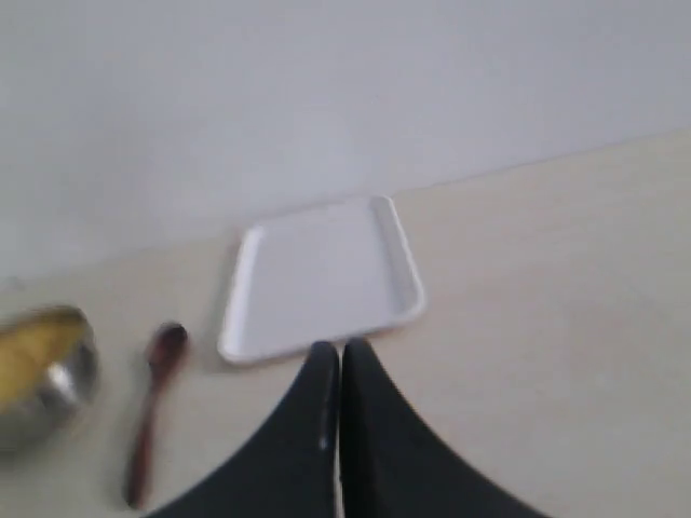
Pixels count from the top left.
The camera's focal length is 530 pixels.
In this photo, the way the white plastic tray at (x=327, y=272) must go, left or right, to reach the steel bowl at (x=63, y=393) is left.
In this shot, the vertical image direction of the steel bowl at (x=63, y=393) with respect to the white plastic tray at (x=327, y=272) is down.
